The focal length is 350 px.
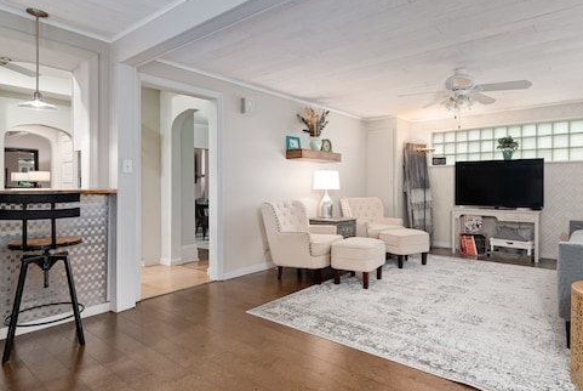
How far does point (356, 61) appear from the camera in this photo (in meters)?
3.59

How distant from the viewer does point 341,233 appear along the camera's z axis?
15.9 feet

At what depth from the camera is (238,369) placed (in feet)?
7.22

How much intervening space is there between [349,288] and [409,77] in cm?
252

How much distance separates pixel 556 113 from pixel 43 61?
6.51 meters

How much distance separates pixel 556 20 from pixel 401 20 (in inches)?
46.9

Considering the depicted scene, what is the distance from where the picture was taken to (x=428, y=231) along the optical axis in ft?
20.2

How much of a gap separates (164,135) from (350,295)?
3459 mm

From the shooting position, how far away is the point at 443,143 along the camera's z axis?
645 cm

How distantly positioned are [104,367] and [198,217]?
20.0 ft

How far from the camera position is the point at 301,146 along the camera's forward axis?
17.3 ft

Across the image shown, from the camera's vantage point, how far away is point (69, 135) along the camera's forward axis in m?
6.20

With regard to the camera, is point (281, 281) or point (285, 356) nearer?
point (285, 356)

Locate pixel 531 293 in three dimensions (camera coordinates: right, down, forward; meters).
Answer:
(2.45, 0.99, 3.44)

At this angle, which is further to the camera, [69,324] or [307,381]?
[69,324]

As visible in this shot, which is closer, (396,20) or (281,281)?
(396,20)

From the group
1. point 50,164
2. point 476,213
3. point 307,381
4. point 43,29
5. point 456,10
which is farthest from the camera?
point 50,164

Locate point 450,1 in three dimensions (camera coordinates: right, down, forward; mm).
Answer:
(1110, -1348, 2332)

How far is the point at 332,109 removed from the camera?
585 cm

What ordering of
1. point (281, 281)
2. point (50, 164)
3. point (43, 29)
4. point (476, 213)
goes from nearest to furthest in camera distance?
point (43, 29)
point (281, 281)
point (476, 213)
point (50, 164)

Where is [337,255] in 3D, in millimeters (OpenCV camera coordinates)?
(518, 651, 3854)

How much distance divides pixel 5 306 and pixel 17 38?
1996mm

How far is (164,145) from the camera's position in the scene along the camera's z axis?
5168 millimetres
